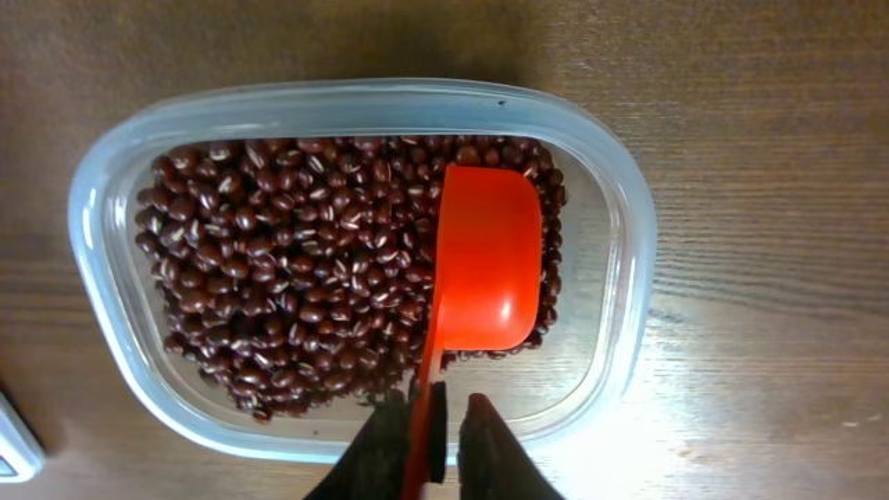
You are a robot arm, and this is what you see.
- Estimate the left/right move needed to align the gripper with the scoop. [centimeters]
- 1.2 centimetres to the right
- How far in front of the tool tip does the scoop sit along the approach axis, ignoring sideways offset?
[1] 2.4 centimetres
[2] 4.0 centimetres
[3] 6.6 centimetres
- [2] 4.0 centimetres
- How far off are the gripper fingertips from the tub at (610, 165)?
[1] 7.1 centimetres
[2] 3.4 centimetres
- [1] 7.1 centimetres
- How far is the fingertip position from the beans?
[1] 1.6 centimetres
[2] 0.7 centimetres
[3] 3.4 centimetres
[4] 7.2 centimetres
- [4] 7.2 centimetres
